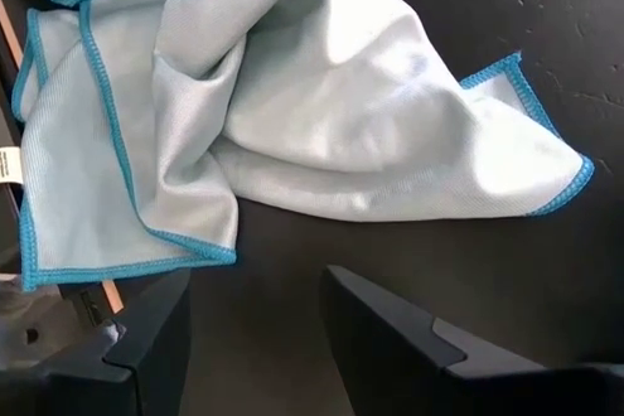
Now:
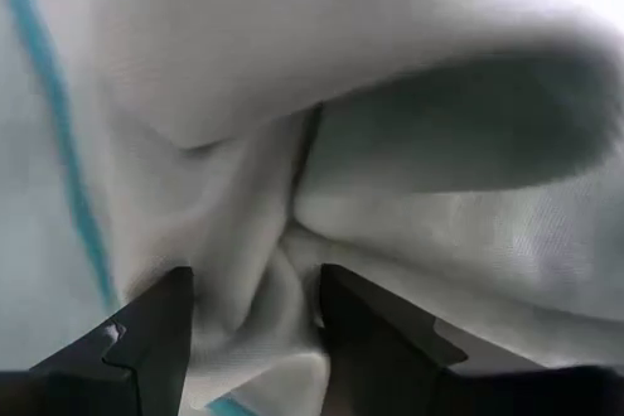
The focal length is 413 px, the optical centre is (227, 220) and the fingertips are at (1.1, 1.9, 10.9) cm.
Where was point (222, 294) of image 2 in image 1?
[184, 159]
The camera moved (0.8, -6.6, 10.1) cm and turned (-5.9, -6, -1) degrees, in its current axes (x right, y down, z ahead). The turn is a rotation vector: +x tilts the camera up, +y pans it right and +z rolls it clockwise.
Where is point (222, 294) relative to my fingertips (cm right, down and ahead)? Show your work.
Same point in image 1: (184, 159)
Lens distortion: small
With the camera's turn undone = (184, 159) rotated by (5.9, 6, 1) degrees = (228, 115)
Shift in y = 115 - 294 = -179 px
Pixels from centre = 115 - 220 = -105 px
Depth = (focal length · move down - pixels from centre · move ahead) / shift = (413 · (-6.6) - (-105) · 10.1) / (-179) = (-2725.8 - (-1060.5)) / (-179) = -1665.3 / (-179) = 9.3 cm
Right of the camera = (x - centre x) · depth / focal length = (222 - 227) · 9.3 / 413 = -0.1 cm
Down from the camera = (y - centre y) · depth / focal length = (294 - 220) · 9.3 / 413 = 1.7 cm
From the fingertips = (right, down, depth) - fingertips = (-0.1, 1.7, 9.3) - (1.1, 1.9, 10.9) = (-1.2, -0.2, -1.6) cm
Would the fingertips close on that exact spot? yes
